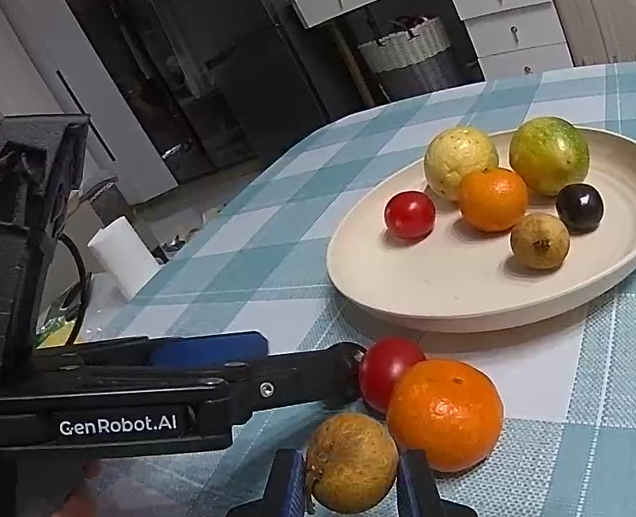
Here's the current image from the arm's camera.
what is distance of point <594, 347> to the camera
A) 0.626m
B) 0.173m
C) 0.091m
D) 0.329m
B
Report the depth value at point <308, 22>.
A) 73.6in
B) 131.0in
A
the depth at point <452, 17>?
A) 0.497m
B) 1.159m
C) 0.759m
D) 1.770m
D
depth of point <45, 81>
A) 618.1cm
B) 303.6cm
B
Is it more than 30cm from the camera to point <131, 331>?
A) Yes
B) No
A
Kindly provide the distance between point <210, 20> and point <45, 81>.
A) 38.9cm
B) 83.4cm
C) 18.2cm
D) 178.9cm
D
